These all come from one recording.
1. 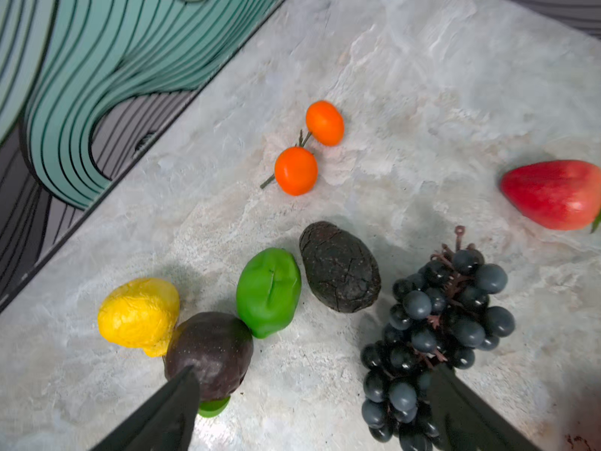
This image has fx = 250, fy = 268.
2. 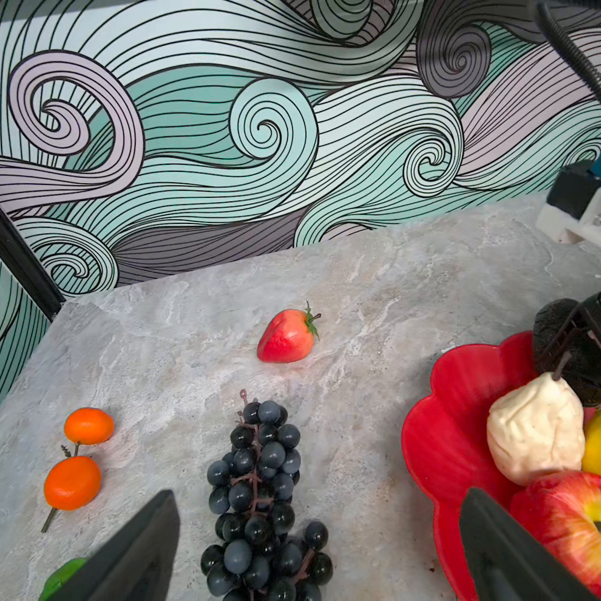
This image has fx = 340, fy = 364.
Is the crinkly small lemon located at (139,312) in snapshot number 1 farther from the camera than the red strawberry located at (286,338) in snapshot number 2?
nope

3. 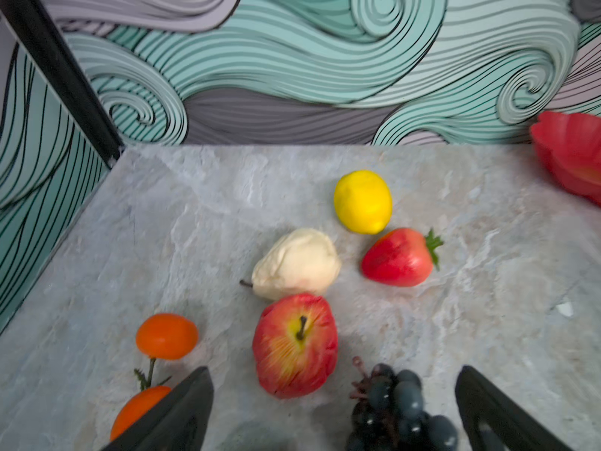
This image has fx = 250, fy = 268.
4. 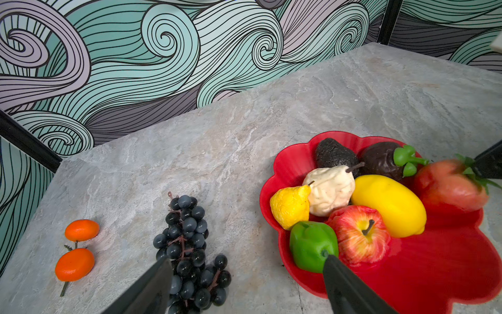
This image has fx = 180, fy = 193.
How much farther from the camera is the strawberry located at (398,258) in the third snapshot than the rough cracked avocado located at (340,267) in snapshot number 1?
2.7 inches

